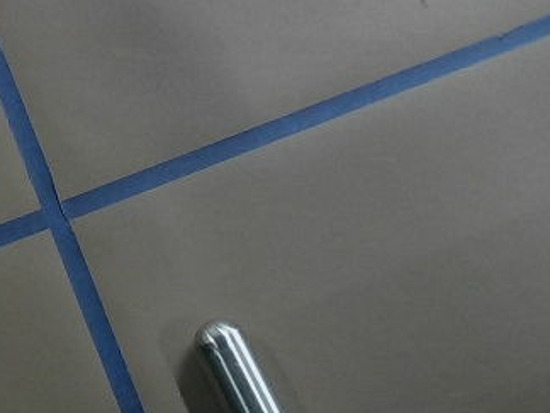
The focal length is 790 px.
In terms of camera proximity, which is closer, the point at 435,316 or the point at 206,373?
the point at 206,373

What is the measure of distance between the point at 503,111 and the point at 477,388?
0.442 feet

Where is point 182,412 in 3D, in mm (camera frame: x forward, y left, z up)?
(350, 41, -93)

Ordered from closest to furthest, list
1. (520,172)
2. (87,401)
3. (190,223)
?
1. (87,401)
2. (190,223)
3. (520,172)

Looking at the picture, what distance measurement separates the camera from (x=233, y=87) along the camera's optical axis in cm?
38.5

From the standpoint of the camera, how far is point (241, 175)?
0.377 m

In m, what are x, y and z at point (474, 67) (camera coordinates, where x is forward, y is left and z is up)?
(0.409, -0.097, 0.068)

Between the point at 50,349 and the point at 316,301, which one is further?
the point at 316,301

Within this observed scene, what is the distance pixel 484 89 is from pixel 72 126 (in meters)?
0.202

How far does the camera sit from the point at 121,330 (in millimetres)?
353

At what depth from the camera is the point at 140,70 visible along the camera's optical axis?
378 millimetres

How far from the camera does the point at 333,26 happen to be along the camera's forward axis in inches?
15.74

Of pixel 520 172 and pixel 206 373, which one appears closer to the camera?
pixel 206 373

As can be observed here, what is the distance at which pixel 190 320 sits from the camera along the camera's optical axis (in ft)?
1.180

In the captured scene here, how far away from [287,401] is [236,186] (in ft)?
0.338

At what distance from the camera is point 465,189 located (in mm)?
395

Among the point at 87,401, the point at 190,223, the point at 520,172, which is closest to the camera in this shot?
the point at 87,401

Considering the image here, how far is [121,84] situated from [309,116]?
9.2 centimetres

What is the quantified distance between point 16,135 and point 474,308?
23.1 centimetres

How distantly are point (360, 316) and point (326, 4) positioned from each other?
0.505 ft

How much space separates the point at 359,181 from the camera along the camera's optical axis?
387 mm

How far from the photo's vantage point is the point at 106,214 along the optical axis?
361 millimetres

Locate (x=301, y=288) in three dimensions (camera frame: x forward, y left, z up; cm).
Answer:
(37.2, -1.2, -3.8)
